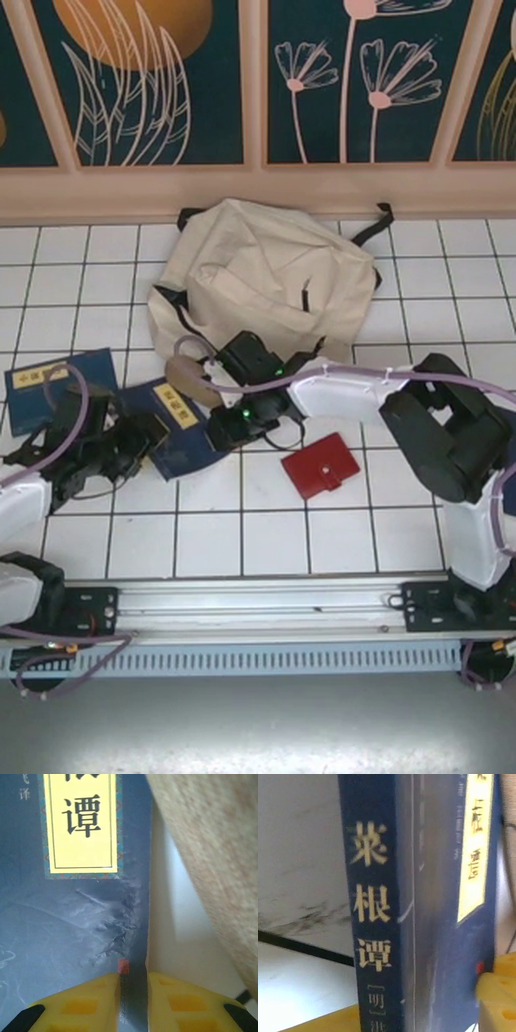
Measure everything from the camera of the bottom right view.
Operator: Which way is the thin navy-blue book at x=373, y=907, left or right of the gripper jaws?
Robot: left
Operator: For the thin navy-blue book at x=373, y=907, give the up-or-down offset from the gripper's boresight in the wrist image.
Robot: up 4.8 centimeters
